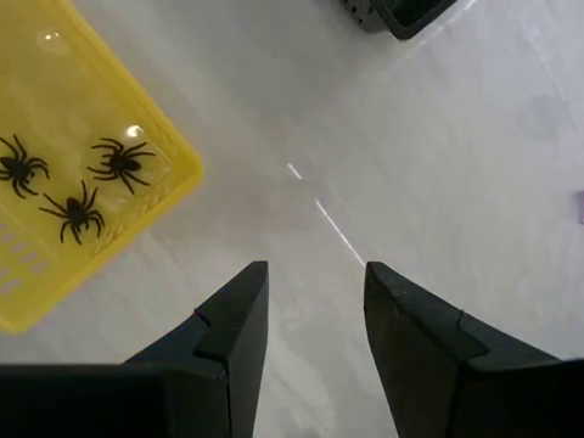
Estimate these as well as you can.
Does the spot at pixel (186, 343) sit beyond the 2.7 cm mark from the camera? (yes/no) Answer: yes
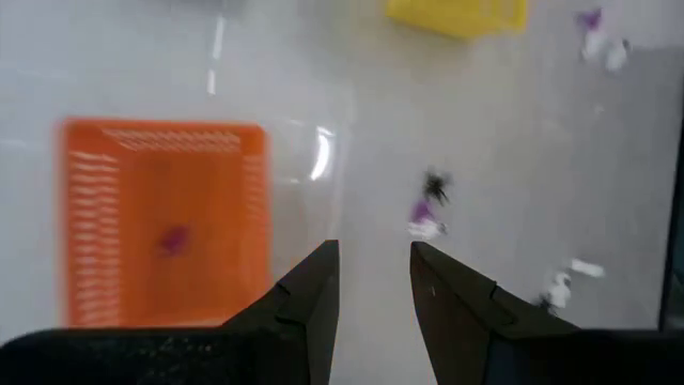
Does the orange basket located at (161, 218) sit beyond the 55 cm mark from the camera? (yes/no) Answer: no
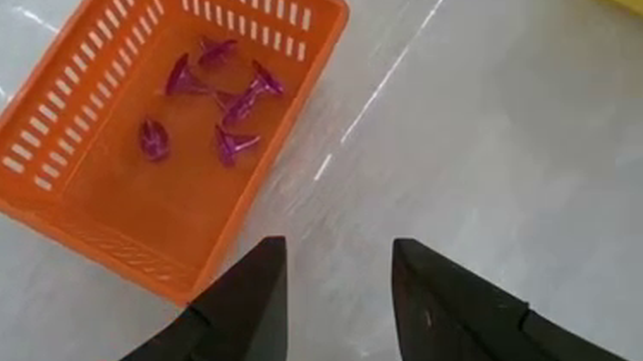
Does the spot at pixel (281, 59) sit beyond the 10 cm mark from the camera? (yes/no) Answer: yes
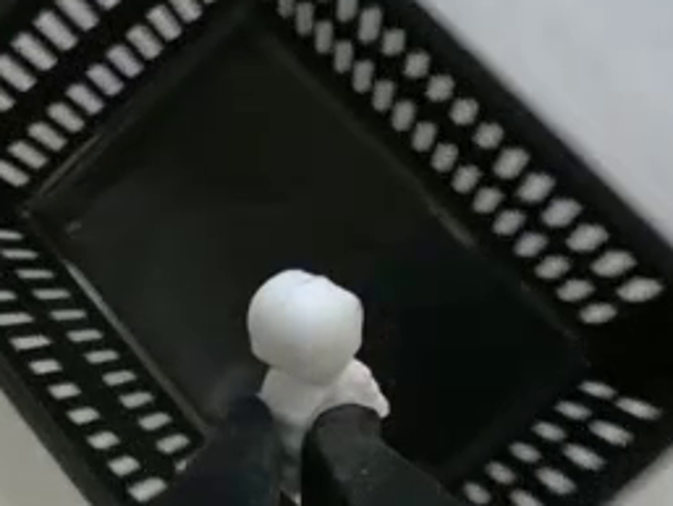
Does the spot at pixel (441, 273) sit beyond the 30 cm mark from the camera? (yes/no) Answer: no
